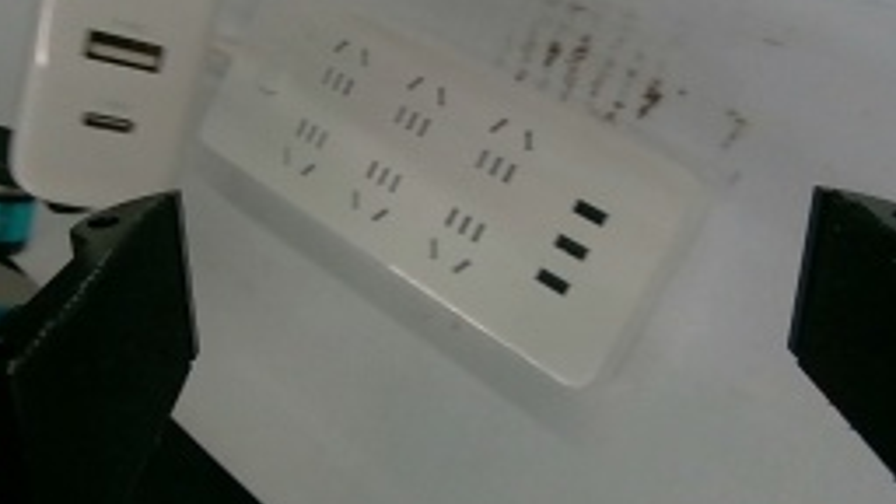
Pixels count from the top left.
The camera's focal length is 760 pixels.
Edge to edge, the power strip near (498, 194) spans 8.5 cm.
